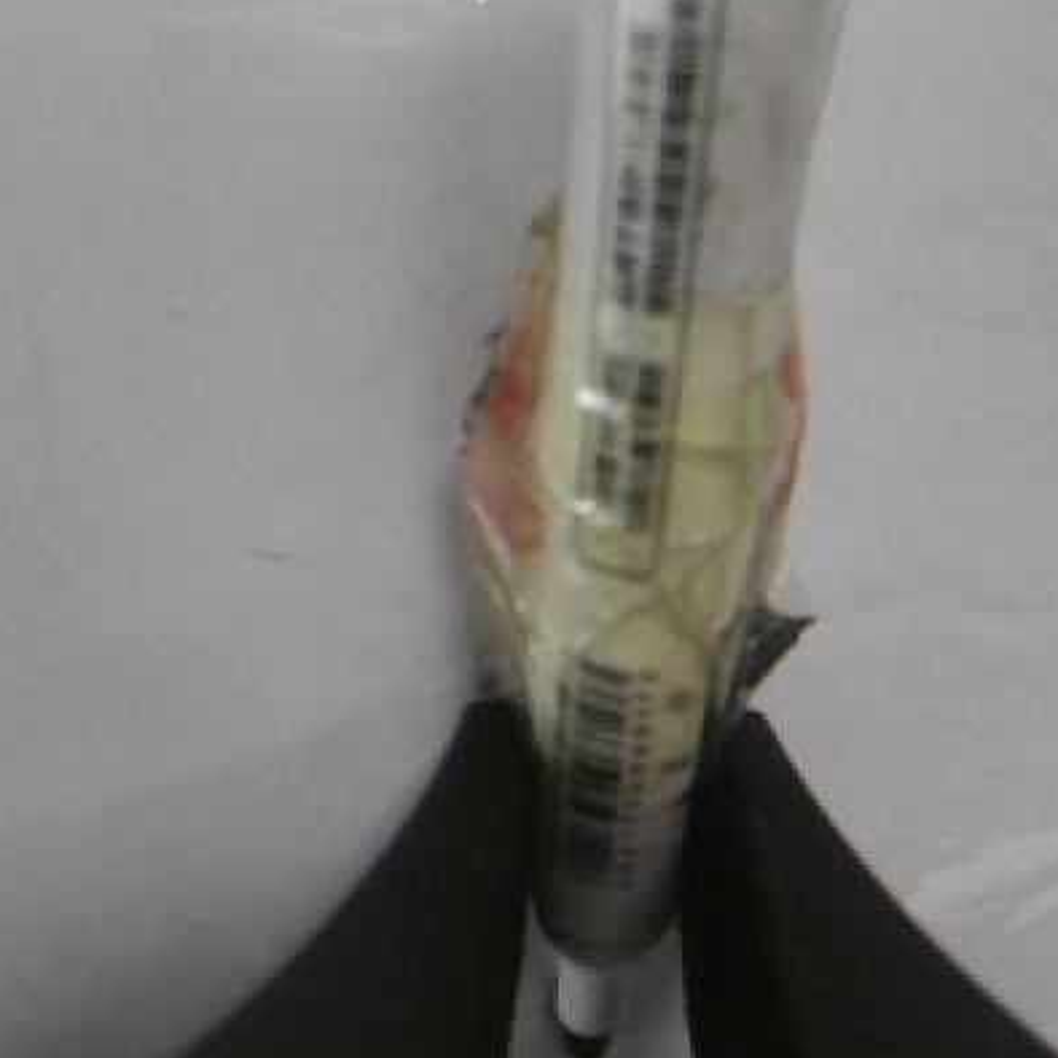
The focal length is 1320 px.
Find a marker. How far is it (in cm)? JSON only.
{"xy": [637, 414], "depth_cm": 8.6}
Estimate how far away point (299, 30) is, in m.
0.101
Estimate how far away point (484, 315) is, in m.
0.108
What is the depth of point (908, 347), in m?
0.120
